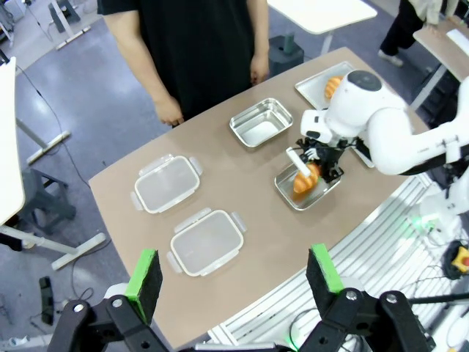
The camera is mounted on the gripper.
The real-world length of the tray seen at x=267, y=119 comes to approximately 18.1 cm.
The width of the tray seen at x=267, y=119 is 12.1 cm.
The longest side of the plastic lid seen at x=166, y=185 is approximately 19.3 cm.
